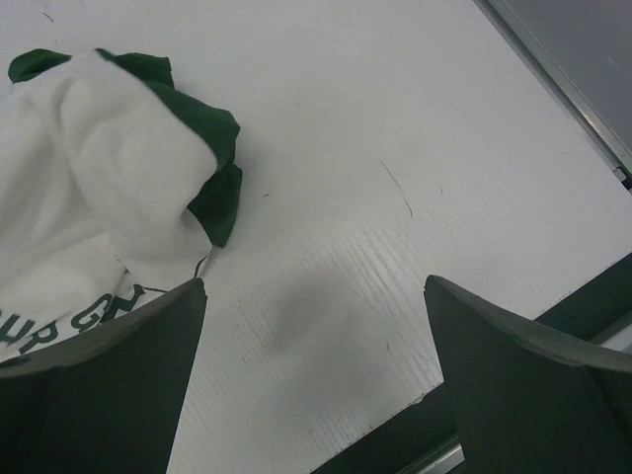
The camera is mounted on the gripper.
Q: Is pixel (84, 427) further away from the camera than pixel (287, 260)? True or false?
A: False
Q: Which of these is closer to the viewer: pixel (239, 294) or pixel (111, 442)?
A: Between pixel (239, 294) and pixel (111, 442), the one that comes first in depth is pixel (111, 442).
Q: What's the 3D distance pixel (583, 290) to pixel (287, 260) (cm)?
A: Measured point to point, pixel (583, 290) and pixel (287, 260) are 21.1 centimeters apart.
